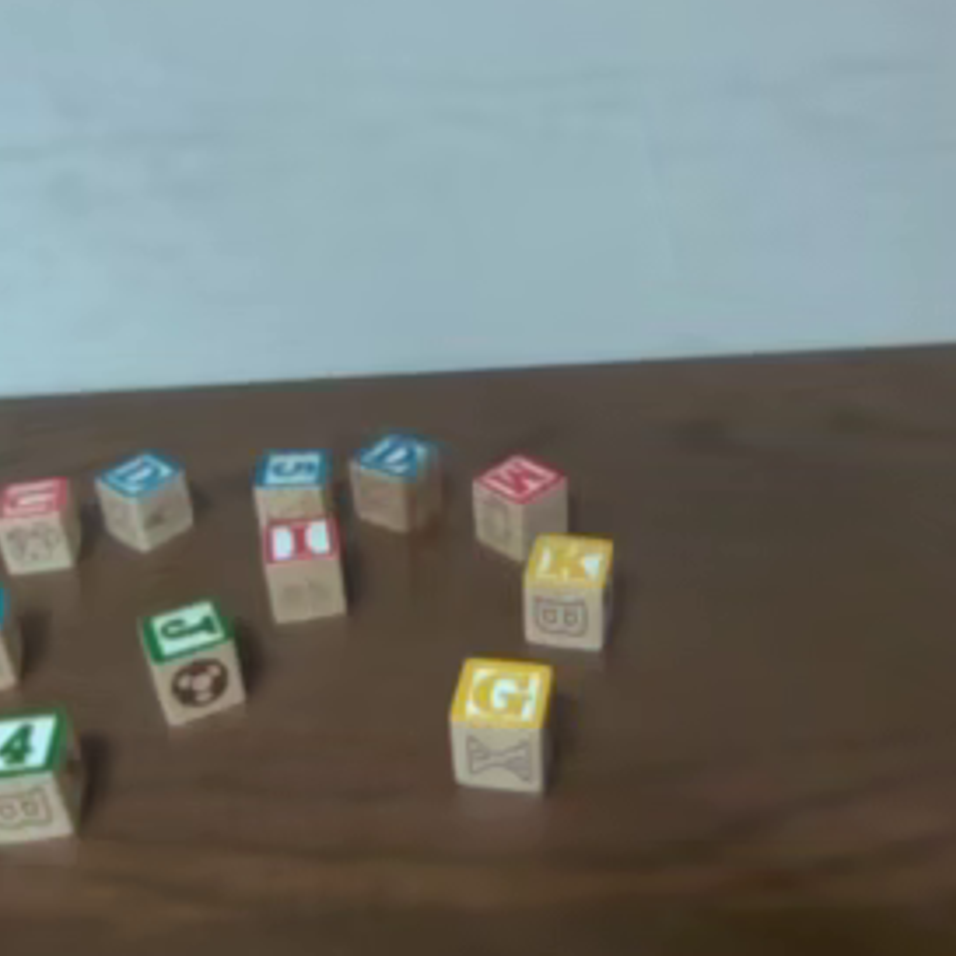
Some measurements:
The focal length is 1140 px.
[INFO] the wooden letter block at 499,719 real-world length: 42 millimeters.
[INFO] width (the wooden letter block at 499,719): 29 millimeters.
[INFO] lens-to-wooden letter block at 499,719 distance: 362 millimeters.
